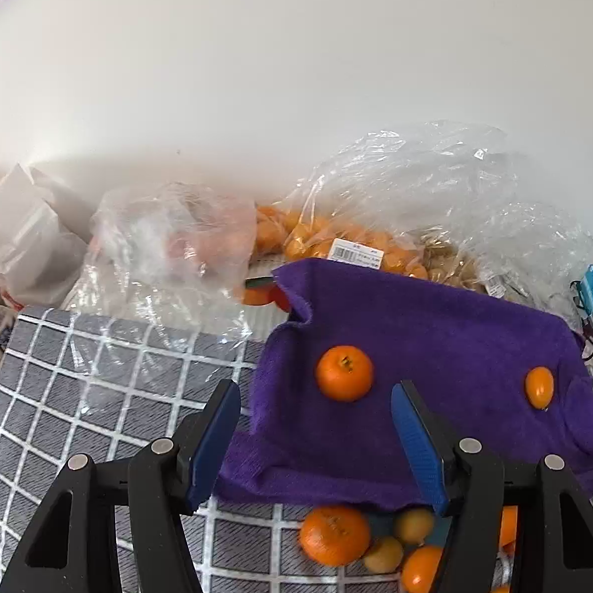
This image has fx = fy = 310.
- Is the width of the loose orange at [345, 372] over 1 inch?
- Yes
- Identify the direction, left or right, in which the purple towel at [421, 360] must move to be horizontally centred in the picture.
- Left
